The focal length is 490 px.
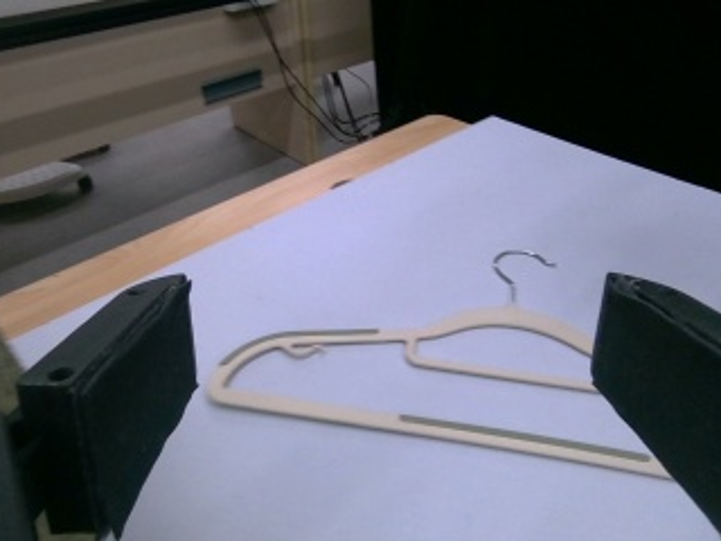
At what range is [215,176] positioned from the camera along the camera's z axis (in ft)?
6.024

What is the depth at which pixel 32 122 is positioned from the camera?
1217 mm

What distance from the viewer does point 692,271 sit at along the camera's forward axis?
42.6 cm

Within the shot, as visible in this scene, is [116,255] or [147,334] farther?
[116,255]

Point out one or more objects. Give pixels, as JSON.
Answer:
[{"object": "hanger", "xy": [463, 370]}]

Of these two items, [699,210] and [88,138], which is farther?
[88,138]

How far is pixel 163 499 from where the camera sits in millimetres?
280

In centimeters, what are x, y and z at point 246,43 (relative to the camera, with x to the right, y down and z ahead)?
(-35.6, -70.8, 151.0)

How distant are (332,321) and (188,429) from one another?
0.133 metres

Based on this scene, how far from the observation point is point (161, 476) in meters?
0.291

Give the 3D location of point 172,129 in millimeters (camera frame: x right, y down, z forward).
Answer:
(-854, -639, 2182)

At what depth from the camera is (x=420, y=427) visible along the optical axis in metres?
0.313

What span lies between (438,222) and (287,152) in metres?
1.571

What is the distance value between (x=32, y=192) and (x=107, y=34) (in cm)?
70.4

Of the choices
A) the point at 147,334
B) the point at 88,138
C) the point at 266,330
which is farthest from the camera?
the point at 88,138

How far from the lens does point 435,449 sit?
0.303 metres

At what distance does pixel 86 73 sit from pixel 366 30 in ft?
3.207

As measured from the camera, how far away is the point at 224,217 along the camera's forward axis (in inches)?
21.53
